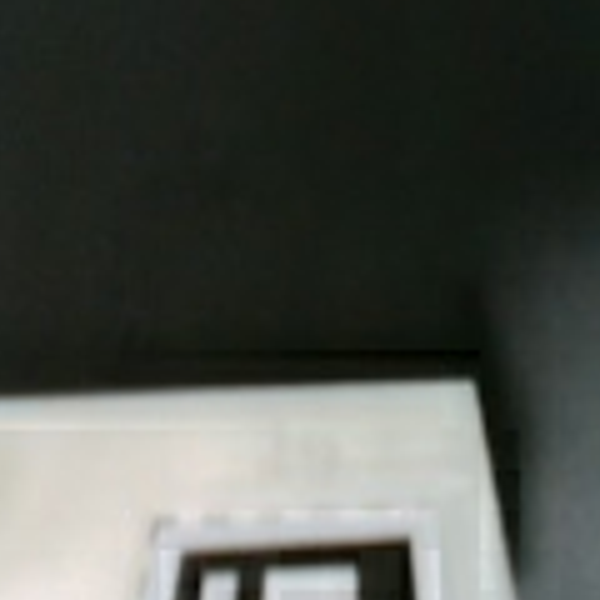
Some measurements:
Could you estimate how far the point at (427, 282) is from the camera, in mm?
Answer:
84 mm
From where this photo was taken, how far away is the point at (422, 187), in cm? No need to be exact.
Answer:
8 cm
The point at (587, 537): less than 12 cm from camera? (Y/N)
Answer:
Y
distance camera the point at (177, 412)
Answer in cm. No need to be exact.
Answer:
9 cm
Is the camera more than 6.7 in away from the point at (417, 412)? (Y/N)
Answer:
N
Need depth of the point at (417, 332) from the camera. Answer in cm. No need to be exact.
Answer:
9 cm
